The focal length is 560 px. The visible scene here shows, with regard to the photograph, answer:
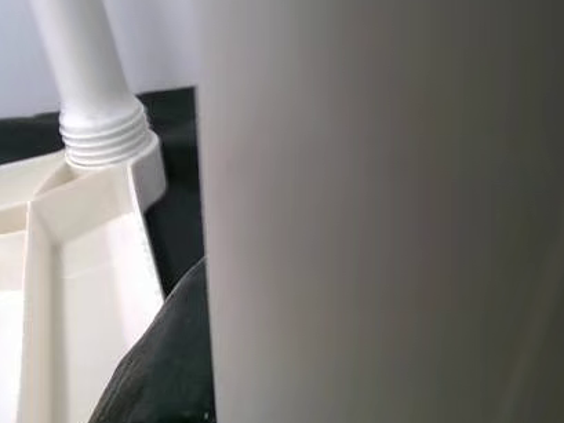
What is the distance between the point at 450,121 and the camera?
0.156ft

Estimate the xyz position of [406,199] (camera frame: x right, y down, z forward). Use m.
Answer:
(0.011, -0.001, 0.051)

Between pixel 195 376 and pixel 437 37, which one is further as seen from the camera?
pixel 195 376

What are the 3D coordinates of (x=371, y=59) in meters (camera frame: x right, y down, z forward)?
(0.008, -0.013, 0.048)

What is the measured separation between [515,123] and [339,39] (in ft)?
0.055

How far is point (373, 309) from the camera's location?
56 millimetres

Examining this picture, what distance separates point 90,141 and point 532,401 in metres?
0.376

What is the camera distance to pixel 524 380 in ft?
0.188

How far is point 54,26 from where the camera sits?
1.214 ft

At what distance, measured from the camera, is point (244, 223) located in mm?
62

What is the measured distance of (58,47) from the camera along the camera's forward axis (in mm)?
377

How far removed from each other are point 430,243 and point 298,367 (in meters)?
0.022

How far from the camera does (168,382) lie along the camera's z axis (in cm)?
6.6

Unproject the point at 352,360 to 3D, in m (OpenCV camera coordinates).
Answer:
(0.008, 0.016, 0.059)

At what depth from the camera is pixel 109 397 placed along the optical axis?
0.222ft

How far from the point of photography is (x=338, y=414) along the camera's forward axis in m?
0.063

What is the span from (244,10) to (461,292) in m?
0.033

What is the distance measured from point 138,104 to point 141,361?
1.205 feet

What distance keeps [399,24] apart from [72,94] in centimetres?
38.2
